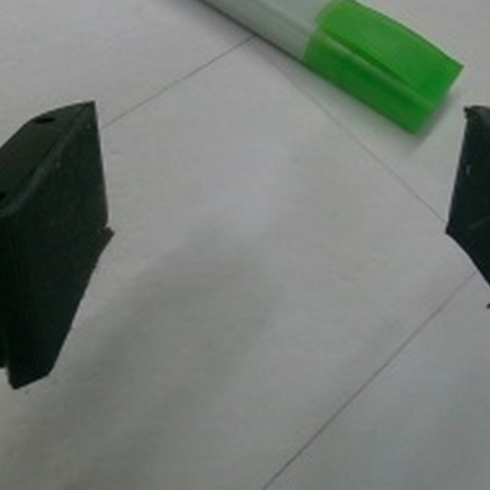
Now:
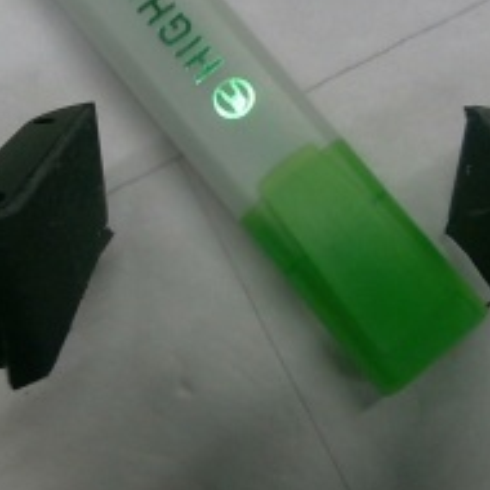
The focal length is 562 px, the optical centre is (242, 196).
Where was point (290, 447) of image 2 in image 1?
[373, 184]
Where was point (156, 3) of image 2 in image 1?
out of view
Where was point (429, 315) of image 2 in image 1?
[434, 69]
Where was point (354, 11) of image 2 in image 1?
out of view
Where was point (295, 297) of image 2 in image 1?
[346, 103]
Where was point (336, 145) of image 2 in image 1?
out of view
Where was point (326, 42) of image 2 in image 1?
out of view
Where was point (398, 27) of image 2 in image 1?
out of view
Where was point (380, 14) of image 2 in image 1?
out of view
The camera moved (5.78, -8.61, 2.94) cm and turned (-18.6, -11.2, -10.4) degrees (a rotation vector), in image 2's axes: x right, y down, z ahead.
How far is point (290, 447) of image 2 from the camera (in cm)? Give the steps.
Match in image 1: (373, 184)
Lens distortion: small
Corrected for the turn = (373, 184) rotated by (18.6, 11.2, 10.4) degrees = (526, 25)
Disparity in y = 25 − 447 = -422 px
Pixels from centre = 25 − 196 = -171 px
Depth = (focal length × move down − pixels from centre × move ahead) ÷ disparity = (562 × (-8.61) − (-171) × 2.94) ÷ (-422) = (-4838.82 − (-502.74)) ÷ (-422) = -4336.08 ÷ (-422) = 10.3 cm
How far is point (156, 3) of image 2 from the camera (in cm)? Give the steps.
Match in image 1: out of view, so can't triangulate
Depth ≈ 10.1 cm
